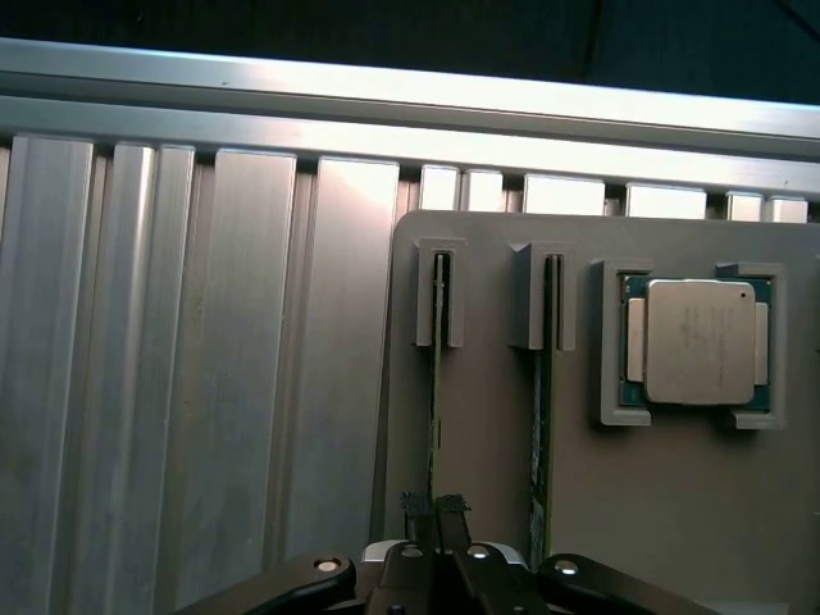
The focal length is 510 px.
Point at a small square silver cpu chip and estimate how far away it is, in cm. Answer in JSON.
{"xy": [698, 359], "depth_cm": 17.1}
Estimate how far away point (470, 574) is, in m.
0.09
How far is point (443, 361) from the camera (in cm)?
18.5
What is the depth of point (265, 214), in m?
0.19
